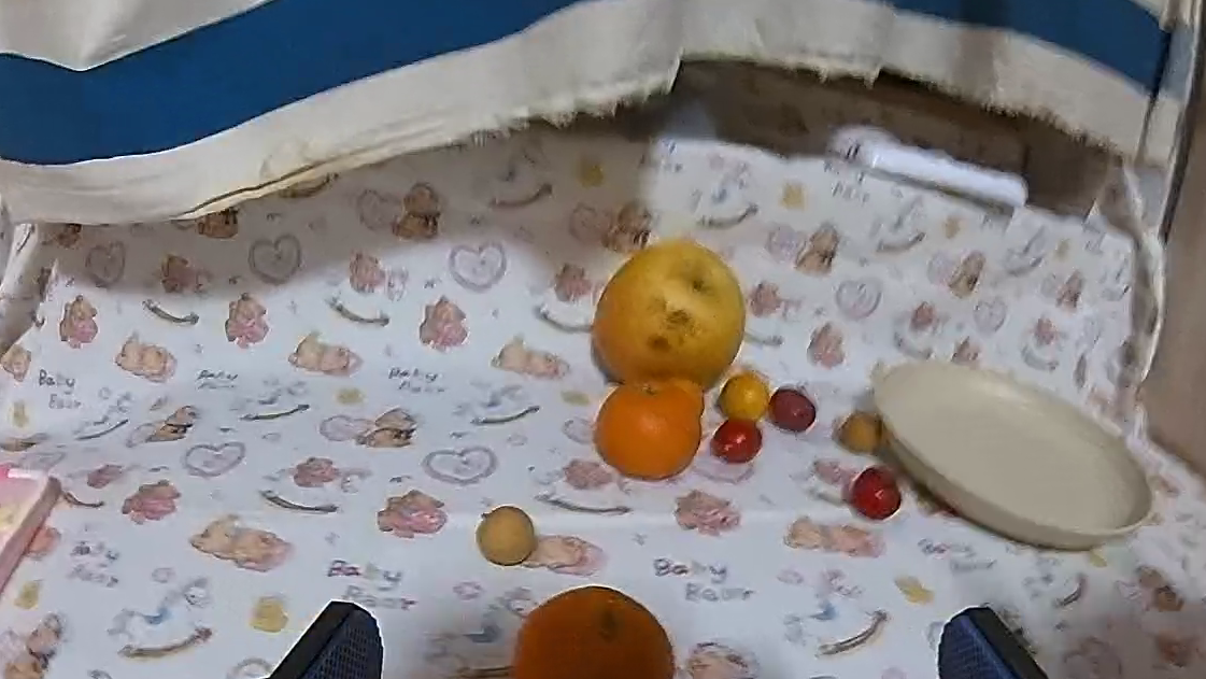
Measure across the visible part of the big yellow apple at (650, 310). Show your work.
Real span ≈ 8.4 cm
Edges: (597, 307), (744, 317)
Span in pixels = sqrt((744 - 597)^2 + (317 - 307)^2) = 147 px
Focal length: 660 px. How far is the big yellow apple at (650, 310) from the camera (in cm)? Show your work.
Depth = focal length * real span / span in pixels = 660 * 8.4 / 147 = 37.7 cm
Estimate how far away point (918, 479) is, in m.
0.33
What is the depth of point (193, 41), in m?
0.24
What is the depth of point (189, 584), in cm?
20.8
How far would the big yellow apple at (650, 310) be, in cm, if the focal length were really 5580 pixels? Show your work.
Depth = focal length * real span / span in pixels = 5580 * 8.4 / 147 = 318.9 cm
